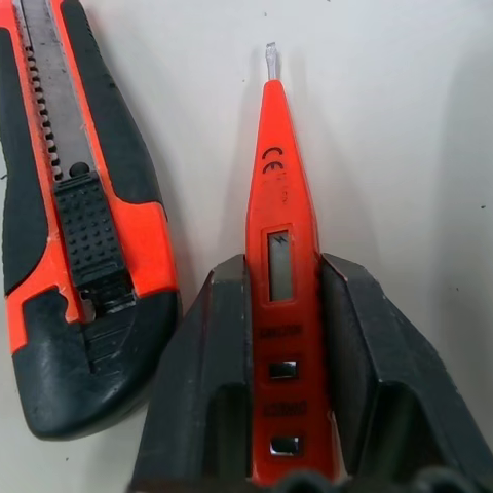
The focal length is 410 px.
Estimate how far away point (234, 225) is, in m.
0.11
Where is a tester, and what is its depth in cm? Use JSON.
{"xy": [276, 256], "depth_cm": 9.3}
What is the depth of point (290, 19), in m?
0.13
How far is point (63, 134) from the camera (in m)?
0.11
